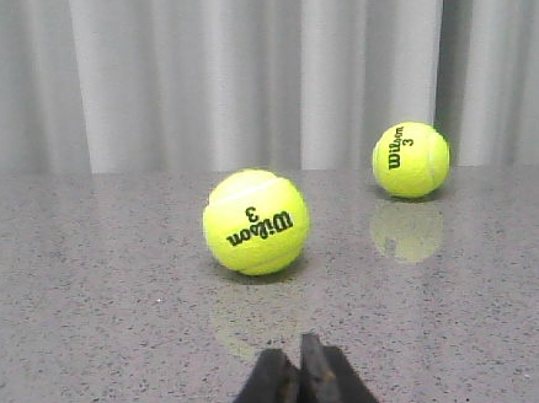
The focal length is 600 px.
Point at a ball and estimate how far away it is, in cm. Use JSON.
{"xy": [255, 223], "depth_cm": 36.5}
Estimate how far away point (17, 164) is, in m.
0.678
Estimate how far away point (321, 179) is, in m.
0.627
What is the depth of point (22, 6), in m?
0.624
